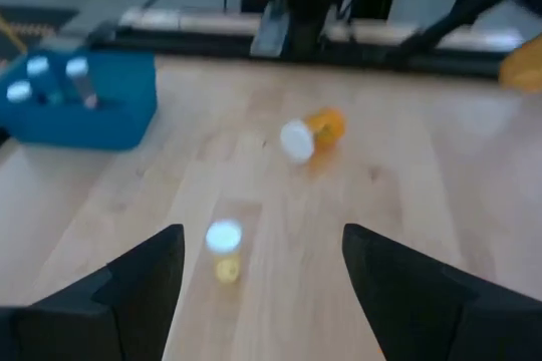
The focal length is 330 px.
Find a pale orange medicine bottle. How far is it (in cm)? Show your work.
Pixel: (311, 133)
Endpoints: (284, 148), (342, 116)
Span in the image = sqrt((342 - 284)^2 + (148 - 116)^2) = 66 px
Physical span: about 7.6 cm
Depth = focal length * physical span / span in the image = 330 * 7.6 / 66 = 38.0 cm
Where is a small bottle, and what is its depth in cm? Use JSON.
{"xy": [77, 69], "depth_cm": 41.6}
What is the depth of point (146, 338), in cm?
7.4
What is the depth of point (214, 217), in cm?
33.0
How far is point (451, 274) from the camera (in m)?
0.069
